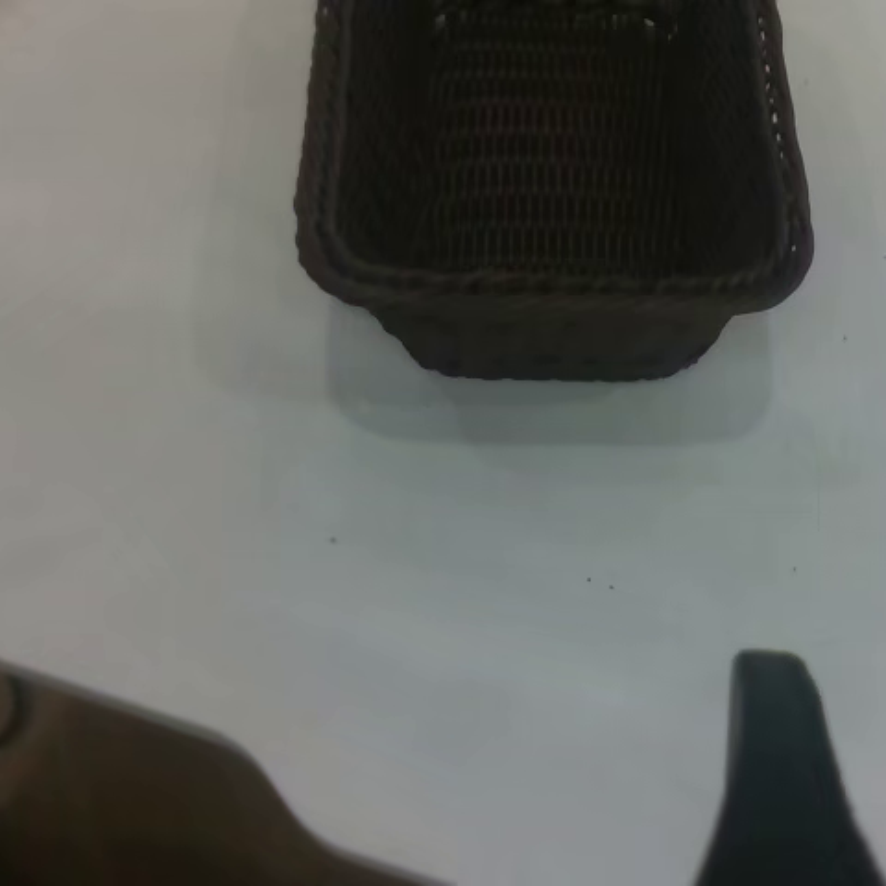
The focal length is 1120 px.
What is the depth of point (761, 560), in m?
0.47
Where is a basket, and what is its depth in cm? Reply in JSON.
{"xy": [560, 185], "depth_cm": 56.4}
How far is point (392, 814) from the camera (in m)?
0.41
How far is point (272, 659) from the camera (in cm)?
43.6
